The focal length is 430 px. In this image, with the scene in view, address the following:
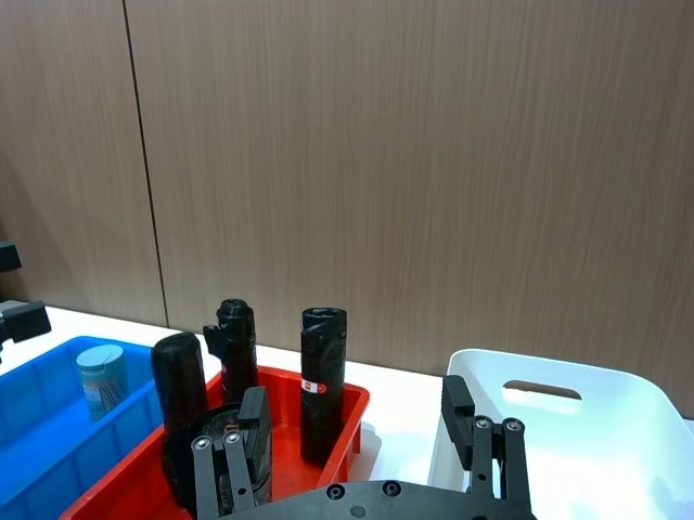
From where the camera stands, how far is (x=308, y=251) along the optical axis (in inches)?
24.45

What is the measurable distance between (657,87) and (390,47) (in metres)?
0.288

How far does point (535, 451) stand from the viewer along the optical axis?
1.505 feet

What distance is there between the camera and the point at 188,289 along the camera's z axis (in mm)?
708

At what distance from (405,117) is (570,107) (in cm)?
18.5

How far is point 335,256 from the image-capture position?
61.1 cm

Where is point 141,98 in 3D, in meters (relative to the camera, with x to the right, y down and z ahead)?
(-0.300, -0.240, 0.625)

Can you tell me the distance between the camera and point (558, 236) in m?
0.514

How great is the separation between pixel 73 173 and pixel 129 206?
0.378 feet

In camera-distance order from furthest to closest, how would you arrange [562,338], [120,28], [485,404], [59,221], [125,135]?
[59,221], [125,135], [120,28], [562,338], [485,404]

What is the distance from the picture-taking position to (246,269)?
662 mm

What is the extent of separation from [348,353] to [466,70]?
42.0cm

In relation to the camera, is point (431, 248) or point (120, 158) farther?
point (120, 158)

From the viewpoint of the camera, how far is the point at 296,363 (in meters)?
0.652

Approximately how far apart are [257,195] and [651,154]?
0.487 meters

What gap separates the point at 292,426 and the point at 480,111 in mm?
432

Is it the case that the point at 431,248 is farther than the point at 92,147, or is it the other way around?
the point at 92,147

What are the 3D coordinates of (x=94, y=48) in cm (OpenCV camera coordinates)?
(-36.6, -31.1, 61.8)

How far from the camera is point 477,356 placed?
454mm

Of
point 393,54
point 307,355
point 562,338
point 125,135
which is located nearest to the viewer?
point 307,355

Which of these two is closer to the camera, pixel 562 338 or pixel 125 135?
pixel 562 338

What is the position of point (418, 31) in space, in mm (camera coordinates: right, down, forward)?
(85, -266, 493)

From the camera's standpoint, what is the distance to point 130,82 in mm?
620
